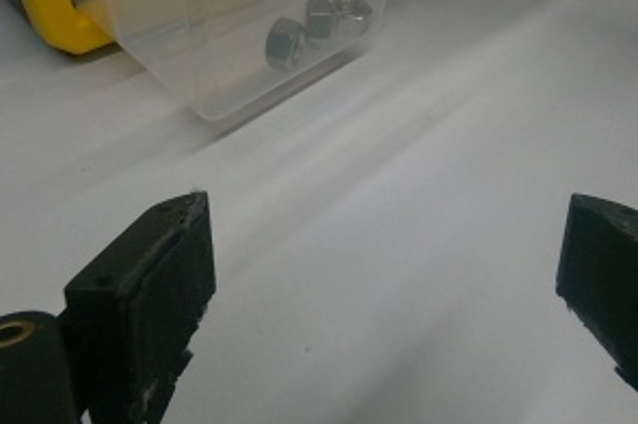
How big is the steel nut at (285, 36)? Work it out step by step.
True span ≈ 2.4 cm
Endpoints: (285, 18), (285, 70)
Span in the image = 70 - 18 = 52 px
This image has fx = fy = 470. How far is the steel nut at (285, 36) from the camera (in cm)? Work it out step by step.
Distance = focal length · true span / span in the image = 470 · 2.4 / 52 = 21.7 cm
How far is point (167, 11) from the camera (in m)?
0.18
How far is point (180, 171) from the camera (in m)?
0.21
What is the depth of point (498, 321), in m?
0.18
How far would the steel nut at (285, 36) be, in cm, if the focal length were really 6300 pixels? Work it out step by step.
Distance = focal length · true span / span in the image = 6300 · 2.4 / 52 = 290.8 cm
